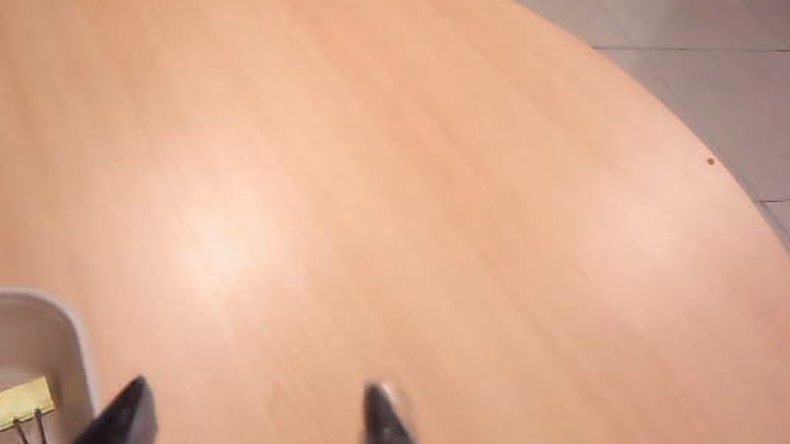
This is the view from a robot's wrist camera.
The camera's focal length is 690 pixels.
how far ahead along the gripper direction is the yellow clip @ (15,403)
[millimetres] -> Roughly 149 millimetres.
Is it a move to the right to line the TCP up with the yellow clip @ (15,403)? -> No.
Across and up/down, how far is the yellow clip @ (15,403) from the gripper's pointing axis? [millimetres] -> Left 138 millimetres; down 205 millimetres.
